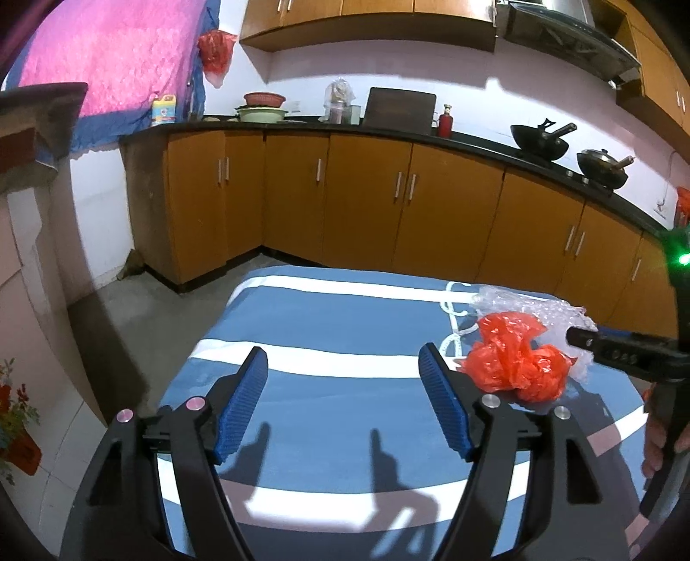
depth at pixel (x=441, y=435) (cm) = 17
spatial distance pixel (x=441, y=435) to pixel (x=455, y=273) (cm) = 100
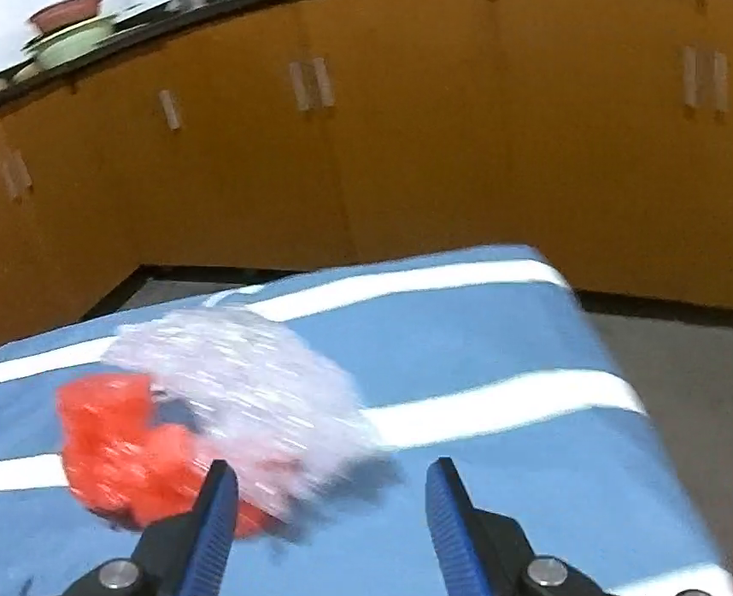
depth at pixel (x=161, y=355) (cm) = 24
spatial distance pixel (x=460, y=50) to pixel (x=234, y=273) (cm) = 93
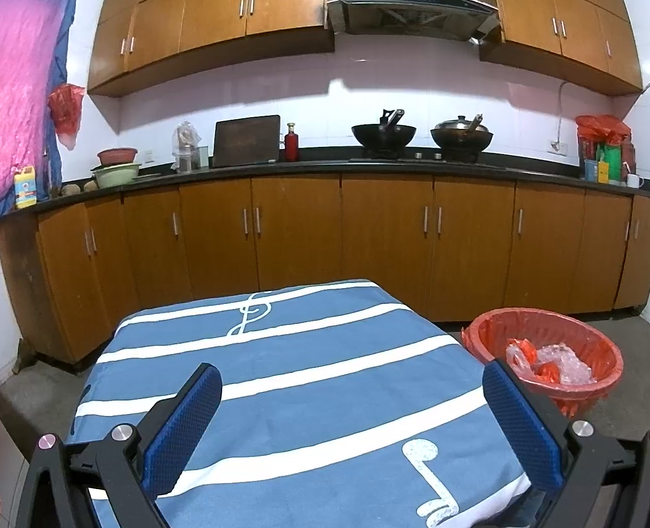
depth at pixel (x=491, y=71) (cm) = 146
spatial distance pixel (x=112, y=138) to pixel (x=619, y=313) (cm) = 362
